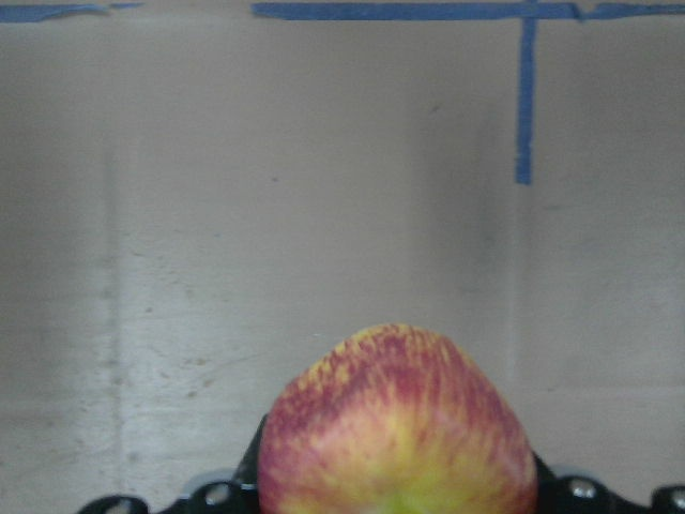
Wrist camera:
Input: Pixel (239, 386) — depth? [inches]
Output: 12 inches from the camera.
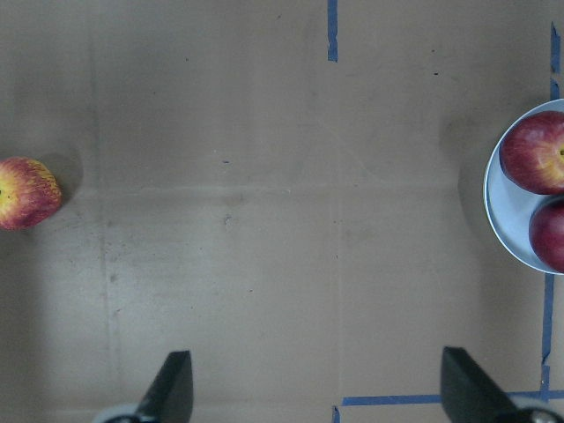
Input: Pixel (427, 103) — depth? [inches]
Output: 17 inches from the camera.
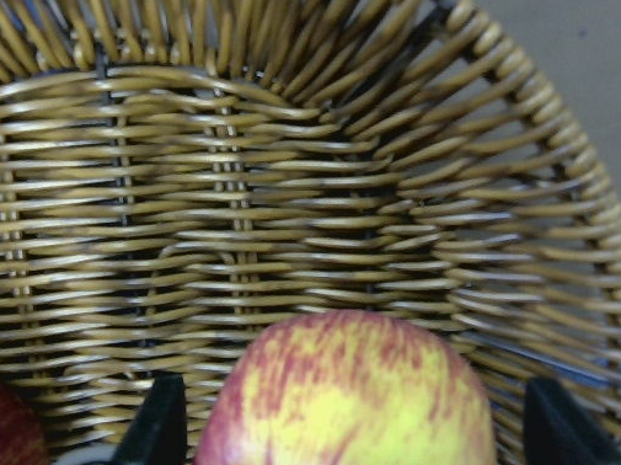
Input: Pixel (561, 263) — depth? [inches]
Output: 6 inches from the camera.
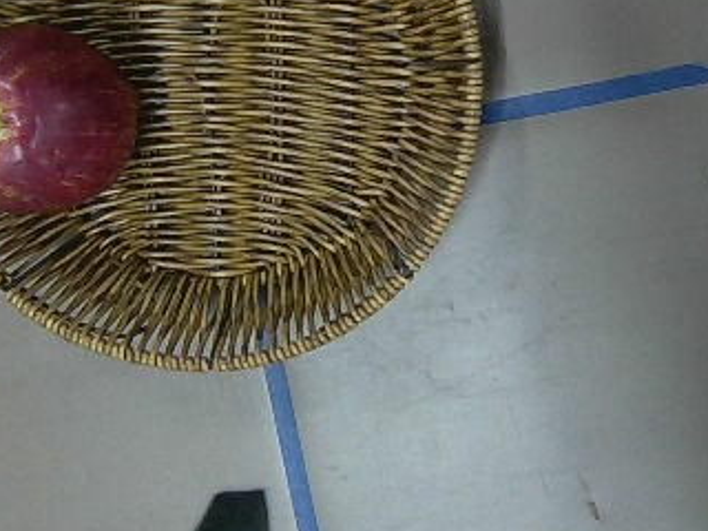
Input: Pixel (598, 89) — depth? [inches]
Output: 18 inches from the camera.
